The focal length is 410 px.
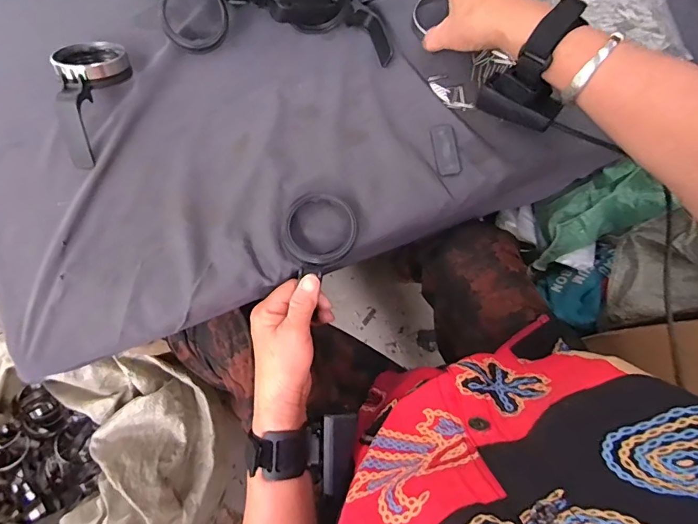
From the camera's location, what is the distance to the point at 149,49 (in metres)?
0.442

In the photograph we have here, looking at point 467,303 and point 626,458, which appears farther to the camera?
point 467,303

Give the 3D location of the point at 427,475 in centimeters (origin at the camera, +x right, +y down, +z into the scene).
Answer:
(5.1, 14.2, 29.1)

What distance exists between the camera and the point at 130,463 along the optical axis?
21.55 inches

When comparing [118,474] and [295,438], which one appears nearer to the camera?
[295,438]

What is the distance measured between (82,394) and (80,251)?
326mm

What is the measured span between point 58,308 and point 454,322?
419 mm

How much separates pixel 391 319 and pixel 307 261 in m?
0.506

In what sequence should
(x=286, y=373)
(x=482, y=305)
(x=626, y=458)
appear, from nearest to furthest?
(x=626, y=458), (x=286, y=373), (x=482, y=305)

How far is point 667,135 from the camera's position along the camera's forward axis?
293 millimetres

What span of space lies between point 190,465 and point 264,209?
462mm

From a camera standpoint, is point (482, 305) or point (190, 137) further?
point (482, 305)

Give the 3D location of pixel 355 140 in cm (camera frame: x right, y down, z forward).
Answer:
(0.6, -12.4, 41.3)

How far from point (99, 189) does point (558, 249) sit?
727mm

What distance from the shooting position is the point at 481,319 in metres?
0.475

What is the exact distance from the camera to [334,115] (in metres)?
0.419

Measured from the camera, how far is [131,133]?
0.403 meters

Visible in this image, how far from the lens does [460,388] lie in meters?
0.344

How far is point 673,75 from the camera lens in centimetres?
29.5

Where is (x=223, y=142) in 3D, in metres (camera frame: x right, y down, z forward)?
(-0.128, -0.122, 0.404)

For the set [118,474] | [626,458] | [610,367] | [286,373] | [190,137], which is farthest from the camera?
[118,474]

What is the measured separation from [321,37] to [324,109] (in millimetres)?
95

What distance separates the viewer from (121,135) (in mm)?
402
